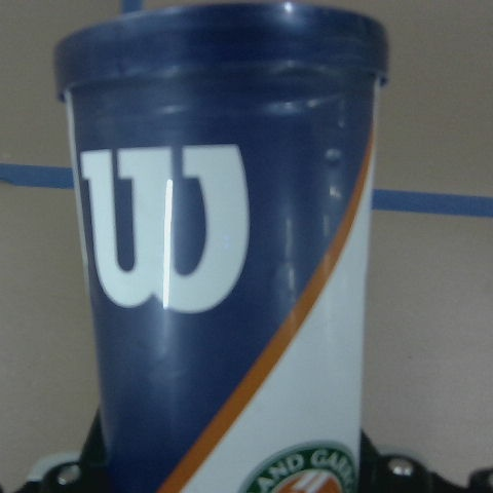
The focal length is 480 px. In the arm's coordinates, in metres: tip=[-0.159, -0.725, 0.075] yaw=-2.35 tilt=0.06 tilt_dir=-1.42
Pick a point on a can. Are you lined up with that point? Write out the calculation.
Can: pixel (223, 118)
Where the gripper would land: (203, 358)
Offset right in the image ≈ -0.005 m (measured parallel to the ground, though from here the point appears right of the landing spot)
Offset up in the image ≈ 0.085 m
Image right, in the arm's axes = (cos(yaw), sin(yaw)) = (cos(-2.35), sin(-2.35)) = (-0.703, -0.711)
Image up, in the arm's axes = (-sin(yaw), cos(yaw)) = (0.711, -0.703)
Move = offset right × image right + offset up × image up = -0.005 × (-0.703, -0.711) + 0.085 × (0.711, -0.703) = (0.064, -0.056) m
New position = tip + move = (-0.159, -0.725) + (0.064, -0.056) = (-0.095, -0.781) m
Length of the move = √(0.064² + (-0.056)²) = 0.085 m
Lined up (within 0.02 m)? 0.085 ≥ 0.02, so no
